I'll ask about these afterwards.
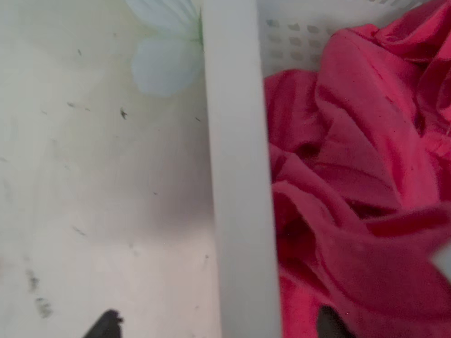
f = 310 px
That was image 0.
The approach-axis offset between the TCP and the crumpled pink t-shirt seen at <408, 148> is 0.069 meters.
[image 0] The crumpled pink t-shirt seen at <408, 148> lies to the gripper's right.
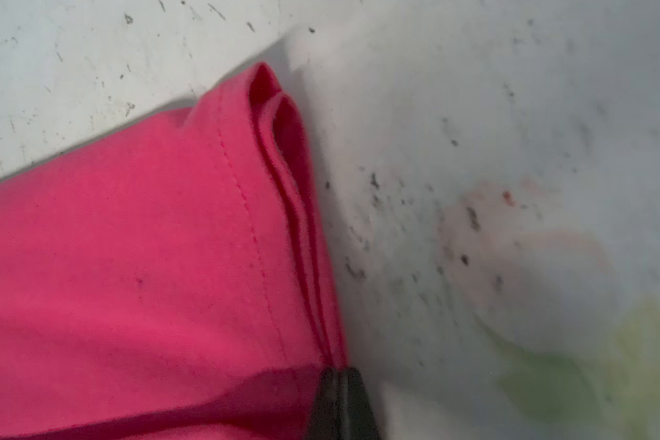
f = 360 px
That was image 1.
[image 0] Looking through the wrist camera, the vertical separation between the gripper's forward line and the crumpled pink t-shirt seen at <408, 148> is 0.022 meters up.
